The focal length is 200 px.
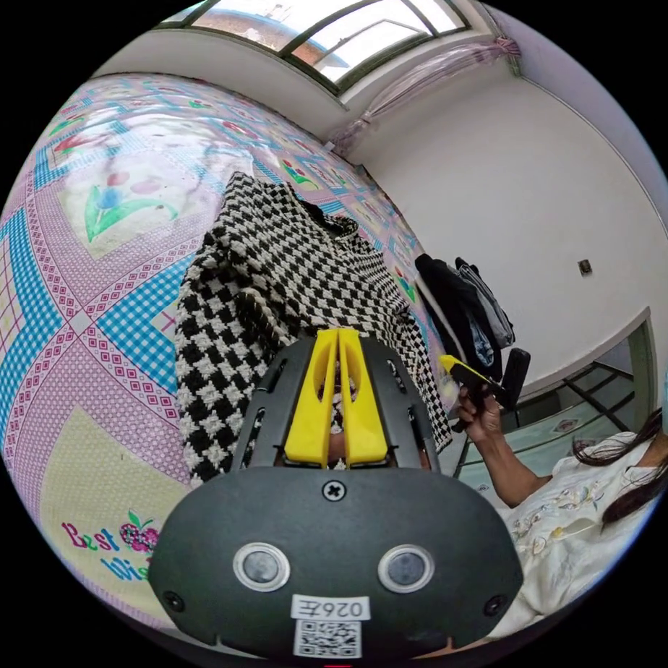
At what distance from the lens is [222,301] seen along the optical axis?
18.0 cm

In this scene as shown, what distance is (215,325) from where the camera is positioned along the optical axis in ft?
0.541

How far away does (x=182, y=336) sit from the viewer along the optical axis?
0.138 meters

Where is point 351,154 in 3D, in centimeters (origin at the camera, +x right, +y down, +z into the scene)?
(12.9, -149.4, 129.8)

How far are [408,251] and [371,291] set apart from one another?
0.850m

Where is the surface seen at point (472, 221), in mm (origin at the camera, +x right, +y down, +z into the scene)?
(872, -722, 994)

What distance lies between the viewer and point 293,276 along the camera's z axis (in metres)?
0.230

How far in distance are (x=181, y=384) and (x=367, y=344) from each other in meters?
0.140

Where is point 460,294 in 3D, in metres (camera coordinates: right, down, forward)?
(0.432, -0.137, 0.611)

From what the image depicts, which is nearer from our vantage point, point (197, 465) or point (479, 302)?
point (197, 465)

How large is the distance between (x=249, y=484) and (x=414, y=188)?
1.732 meters

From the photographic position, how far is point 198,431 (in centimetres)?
12.3

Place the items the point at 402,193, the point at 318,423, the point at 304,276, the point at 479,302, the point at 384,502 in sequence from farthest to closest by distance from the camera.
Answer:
the point at 402,193 > the point at 479,302 > the point at 304,276 > the point at 318,423 > the point at 384,502

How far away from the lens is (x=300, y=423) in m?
0.072

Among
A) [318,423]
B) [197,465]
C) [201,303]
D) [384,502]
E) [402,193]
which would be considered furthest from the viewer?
[402,193]

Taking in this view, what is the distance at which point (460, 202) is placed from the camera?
3.345 feet

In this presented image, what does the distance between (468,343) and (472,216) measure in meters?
0.962

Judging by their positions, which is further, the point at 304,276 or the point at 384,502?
the point at 304,276

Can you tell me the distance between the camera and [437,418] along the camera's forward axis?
0.404 meters

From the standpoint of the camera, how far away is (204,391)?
135 mm

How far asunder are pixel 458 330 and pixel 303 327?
0.647 meters

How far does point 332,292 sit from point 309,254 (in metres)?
0.073
